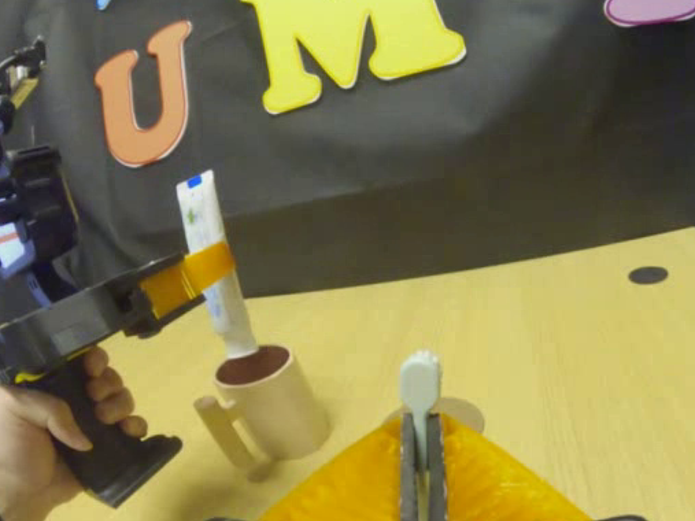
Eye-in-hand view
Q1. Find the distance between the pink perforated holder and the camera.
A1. no pink perforated holder in view

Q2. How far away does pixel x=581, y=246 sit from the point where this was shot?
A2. approx. 609 millimeters

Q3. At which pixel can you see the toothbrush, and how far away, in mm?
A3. x=418, y=387, 139 millimeters

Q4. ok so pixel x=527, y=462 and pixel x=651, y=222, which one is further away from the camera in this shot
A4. pixel x=651, y=222

